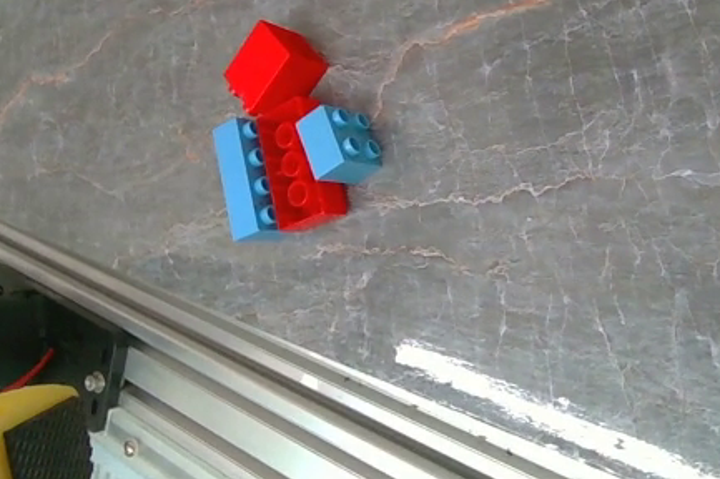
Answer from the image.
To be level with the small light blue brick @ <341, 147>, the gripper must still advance two hundred twelve millimetres.
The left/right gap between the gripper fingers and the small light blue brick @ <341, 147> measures thirty-one millimetres left.
